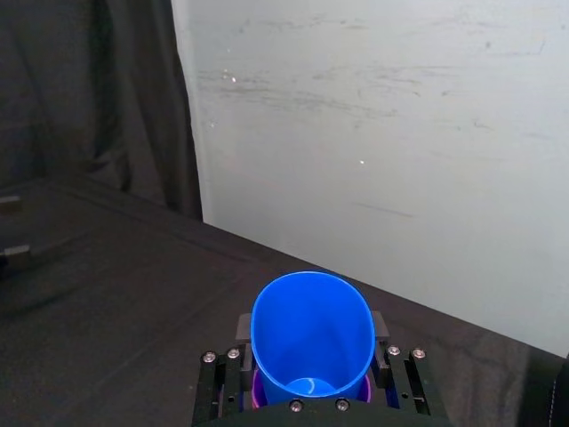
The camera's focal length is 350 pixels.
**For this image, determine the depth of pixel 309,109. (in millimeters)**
About 691 millimeters.

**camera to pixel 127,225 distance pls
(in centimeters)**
About 54.8 centimeters.

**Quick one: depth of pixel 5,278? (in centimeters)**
About 42.8 centimeters.

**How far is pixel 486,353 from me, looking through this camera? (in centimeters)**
About 31.8 centimeters.

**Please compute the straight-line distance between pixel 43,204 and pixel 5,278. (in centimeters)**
About 23.8 centimeters.

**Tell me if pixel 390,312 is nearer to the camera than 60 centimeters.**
Yes.

